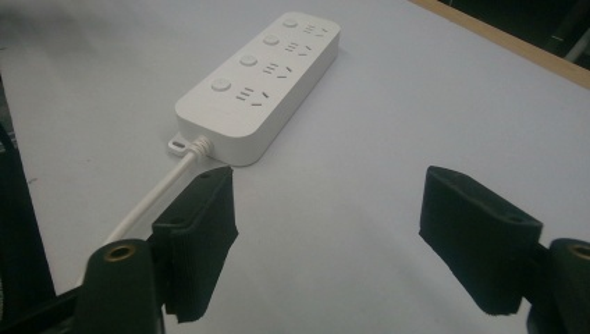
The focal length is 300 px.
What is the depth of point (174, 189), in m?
0.21
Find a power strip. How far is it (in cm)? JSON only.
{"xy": [237, 109], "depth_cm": 22.4}
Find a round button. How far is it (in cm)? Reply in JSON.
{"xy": [221, 84], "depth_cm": 24.0}
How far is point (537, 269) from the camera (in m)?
0.07
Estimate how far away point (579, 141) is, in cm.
28.2
